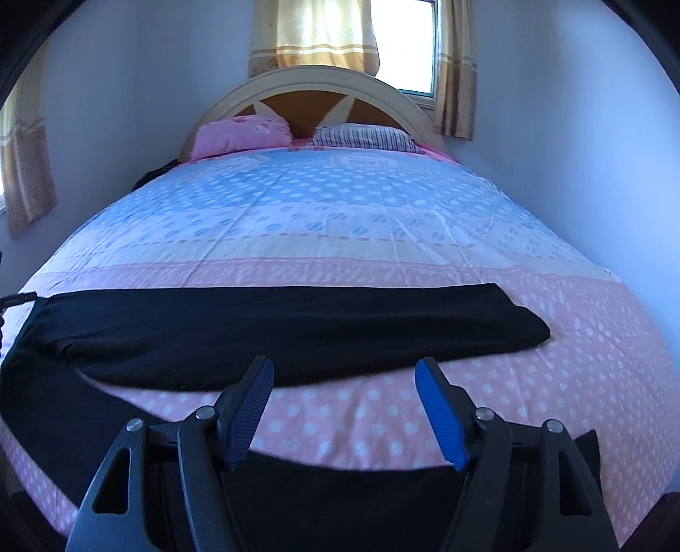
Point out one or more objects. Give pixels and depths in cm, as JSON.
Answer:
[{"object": "pink pillow", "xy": [240, 133], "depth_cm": 113.0}, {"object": "arched headboard", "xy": [314, 80], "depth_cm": 125.6}, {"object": "striped pillow", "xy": [361, 136], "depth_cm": 125.7}, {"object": "bed", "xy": [340, 221], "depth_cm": 47.0}]

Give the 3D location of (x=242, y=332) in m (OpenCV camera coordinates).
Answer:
(-0.100, 0.039, 0.244)

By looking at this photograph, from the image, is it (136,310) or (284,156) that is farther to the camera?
(284,156)

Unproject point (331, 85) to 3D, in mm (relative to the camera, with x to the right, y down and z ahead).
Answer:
(-78, -1328, 1278)

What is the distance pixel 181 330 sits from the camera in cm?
24.1

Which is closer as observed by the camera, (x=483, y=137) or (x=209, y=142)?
(x=209, y=142)

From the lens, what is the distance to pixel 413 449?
156 millimetres

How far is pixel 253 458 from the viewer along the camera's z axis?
14.6 centimetres

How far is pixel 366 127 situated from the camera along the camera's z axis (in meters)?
1.299

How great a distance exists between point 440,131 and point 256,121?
1.177 meters

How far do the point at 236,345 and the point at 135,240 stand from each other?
442mm

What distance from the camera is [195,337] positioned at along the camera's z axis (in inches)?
9.21

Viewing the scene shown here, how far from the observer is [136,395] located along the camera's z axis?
174 mm

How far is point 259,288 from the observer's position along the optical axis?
1.012ft

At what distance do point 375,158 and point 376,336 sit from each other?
3.210 ft

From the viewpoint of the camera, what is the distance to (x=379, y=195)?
596 mm

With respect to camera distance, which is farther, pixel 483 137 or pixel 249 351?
pixel 483 137

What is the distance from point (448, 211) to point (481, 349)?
407 millimetres
